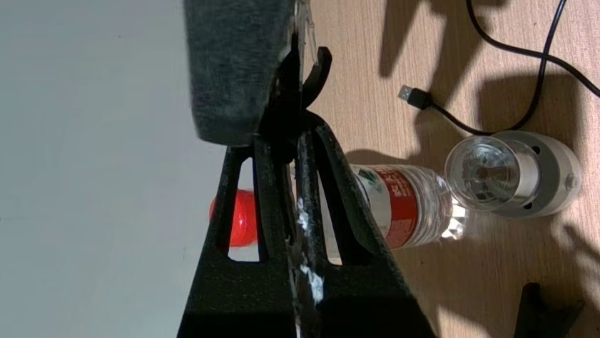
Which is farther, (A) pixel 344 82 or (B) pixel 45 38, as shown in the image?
(A) pixel 344 82

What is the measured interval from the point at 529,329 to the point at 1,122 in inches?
16.98

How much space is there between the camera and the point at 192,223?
48.4cm

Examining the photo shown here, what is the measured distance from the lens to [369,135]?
0.482 meters

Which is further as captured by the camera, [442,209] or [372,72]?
[372,72]

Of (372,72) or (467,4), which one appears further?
(372,72)

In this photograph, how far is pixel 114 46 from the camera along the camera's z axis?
433mm

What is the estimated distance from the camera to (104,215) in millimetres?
411

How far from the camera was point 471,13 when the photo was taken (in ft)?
1.261

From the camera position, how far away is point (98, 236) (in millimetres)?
405

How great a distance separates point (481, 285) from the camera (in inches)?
15.76

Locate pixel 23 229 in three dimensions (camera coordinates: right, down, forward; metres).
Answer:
(-0.227, 0.050, 0.357)

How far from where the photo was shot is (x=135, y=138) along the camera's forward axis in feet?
1.449

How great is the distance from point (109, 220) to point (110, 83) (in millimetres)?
130

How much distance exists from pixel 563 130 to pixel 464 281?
0.464 feet

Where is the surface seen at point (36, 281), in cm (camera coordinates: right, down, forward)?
(-21.7, 9.3, 36.3)

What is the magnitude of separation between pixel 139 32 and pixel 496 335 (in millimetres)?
419

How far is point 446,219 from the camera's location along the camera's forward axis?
39.9 cm

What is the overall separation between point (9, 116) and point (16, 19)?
0.086m

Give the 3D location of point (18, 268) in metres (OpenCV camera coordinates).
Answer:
(-0.227, 0.081, 0.353)

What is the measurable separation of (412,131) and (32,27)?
1.164 feet
